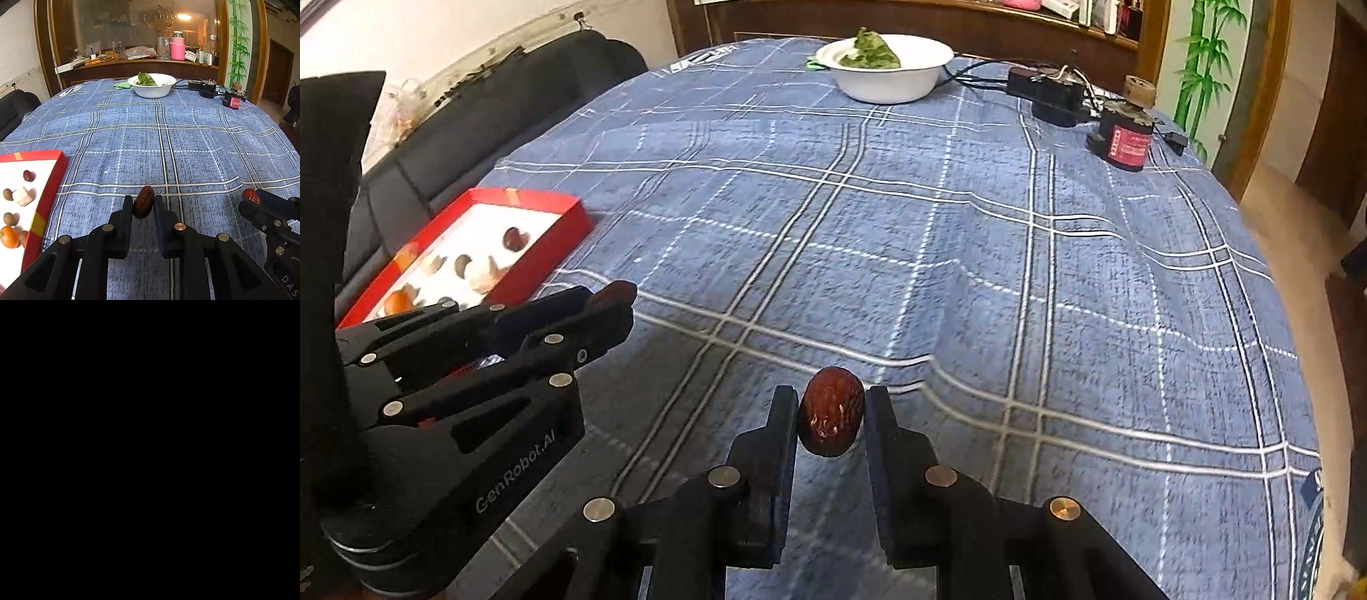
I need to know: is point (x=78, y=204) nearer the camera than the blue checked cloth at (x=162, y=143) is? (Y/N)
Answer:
Y.
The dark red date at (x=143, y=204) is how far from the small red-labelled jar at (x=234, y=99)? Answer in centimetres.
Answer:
43.0
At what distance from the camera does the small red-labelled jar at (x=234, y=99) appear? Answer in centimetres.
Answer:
37.1
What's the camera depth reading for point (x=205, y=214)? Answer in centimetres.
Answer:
15.0
